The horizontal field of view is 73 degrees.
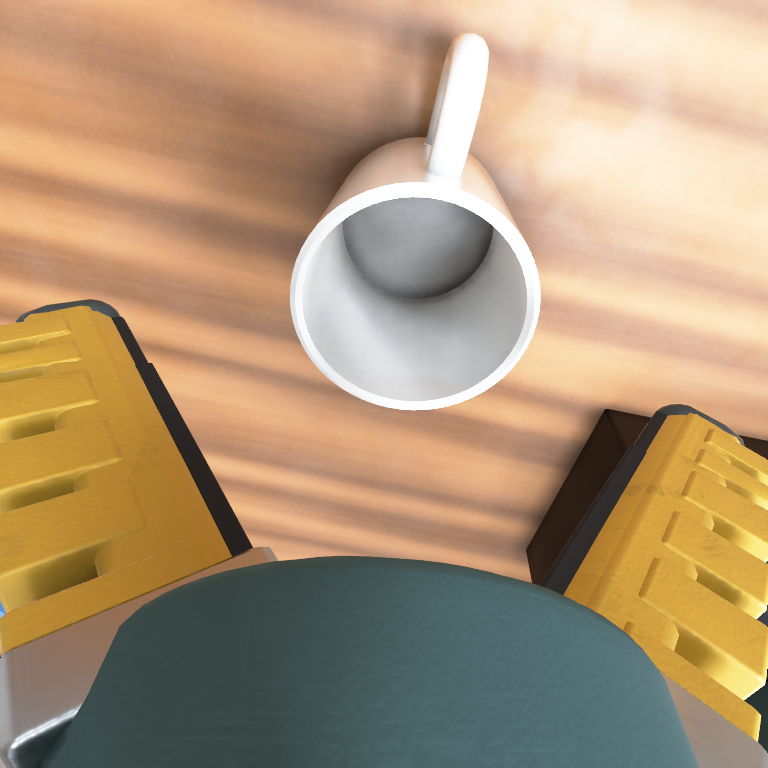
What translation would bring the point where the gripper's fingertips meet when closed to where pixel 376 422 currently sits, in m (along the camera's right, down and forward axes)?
(-0.006, 0.017, 0.189)

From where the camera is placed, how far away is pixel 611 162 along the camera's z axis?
21.7 cm

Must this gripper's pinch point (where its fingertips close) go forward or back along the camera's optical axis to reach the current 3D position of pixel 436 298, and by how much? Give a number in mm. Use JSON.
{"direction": "forward", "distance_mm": 131}

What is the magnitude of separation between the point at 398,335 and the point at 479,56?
10.9 cm

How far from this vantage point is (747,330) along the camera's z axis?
256 millimetres

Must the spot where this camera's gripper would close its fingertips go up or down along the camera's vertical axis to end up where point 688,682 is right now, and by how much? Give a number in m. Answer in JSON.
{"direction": "down", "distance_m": 0.029}

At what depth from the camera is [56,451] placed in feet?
0.226

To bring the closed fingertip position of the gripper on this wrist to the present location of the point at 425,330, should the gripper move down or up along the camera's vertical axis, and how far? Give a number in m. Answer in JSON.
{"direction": "up", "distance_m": 0.029}

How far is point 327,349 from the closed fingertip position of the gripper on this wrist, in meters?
0.072

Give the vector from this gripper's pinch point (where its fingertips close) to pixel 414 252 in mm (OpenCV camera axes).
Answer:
(13, -67, 121)

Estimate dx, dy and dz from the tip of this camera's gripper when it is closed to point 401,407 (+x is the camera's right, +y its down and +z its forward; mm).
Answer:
(5, 3, 69)

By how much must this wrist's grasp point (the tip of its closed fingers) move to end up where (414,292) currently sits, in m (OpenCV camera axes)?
(0.014, -0.050, 0.133)

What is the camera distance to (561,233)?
236 millimetres

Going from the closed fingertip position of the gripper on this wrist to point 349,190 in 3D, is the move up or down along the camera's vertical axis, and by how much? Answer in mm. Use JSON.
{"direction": "up", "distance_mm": 66}

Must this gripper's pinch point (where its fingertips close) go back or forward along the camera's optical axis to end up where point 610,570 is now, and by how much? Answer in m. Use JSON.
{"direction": "back", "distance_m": 0.047}

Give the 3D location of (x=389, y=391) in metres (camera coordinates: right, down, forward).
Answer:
(0.002, 0.003, 0.190)

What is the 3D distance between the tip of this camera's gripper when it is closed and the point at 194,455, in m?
0.051

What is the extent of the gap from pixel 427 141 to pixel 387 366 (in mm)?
88

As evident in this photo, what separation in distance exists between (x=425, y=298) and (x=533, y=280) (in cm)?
10.0

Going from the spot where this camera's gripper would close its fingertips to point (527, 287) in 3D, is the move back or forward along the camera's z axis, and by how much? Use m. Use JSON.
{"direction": "forward", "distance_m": 0.040}
